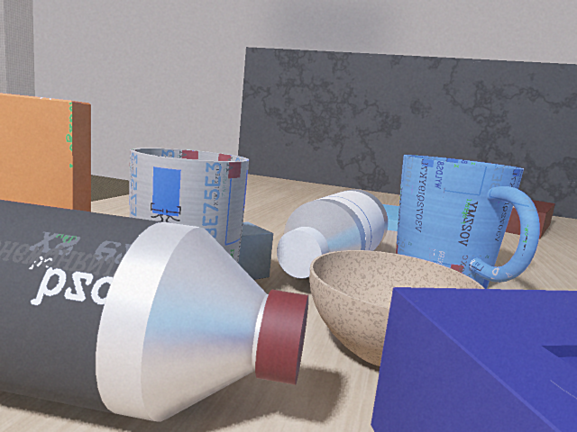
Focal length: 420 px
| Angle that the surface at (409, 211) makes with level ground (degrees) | 86 |
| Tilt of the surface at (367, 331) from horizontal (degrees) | 69 |
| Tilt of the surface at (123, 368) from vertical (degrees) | 1 |
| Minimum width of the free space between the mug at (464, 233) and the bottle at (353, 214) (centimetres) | 1.0 |
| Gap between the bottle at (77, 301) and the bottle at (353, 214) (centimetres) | 8.3 |
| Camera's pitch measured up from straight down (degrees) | 78 |
